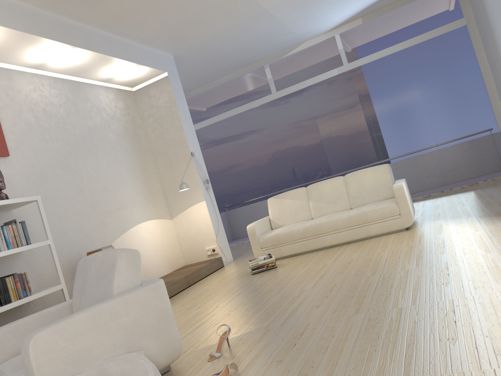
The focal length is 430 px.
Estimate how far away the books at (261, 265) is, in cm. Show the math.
Edges: (251, 269), (275, 262)
Physical size ≈ 31.6 cm
Size in the image = √((275 − 251)² + (269 − 262)²) = 25 px
Depth = focal length × physical size / size in the image = 430 × 31.6 / 25 = 543.5 cm
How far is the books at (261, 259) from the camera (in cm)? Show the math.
Edges: (249, 262), (271, 255)
Physical size ≈ 29.6 cm
Size in the image = √((271 − 249)² + (262 − 255)²) = 23 px
Depth = focal length × physical size / size in the image = 430 × 29.6 / 23 = 553.4 cm
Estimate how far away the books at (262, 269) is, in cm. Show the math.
Edges: (251, 272), (276, 264)
Physical size ≈ 33.1 cm
Size in the image = √((276 − 251)² + (272 − 264)²) = 26 px
Depth = focal length × physical size / size in the image = 430 × 33.1 / 26 = 547.4 cm
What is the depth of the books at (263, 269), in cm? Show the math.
Edges: (251, 272), (276, 264)
Physical size ≈ 33.4 cm
Size in the image = √((276 − 251)² + (272 − 264)²) = 26 px
Depth = focal length × physical size / size in the image = 430 × 33.4 / 26 = 552.4 cm
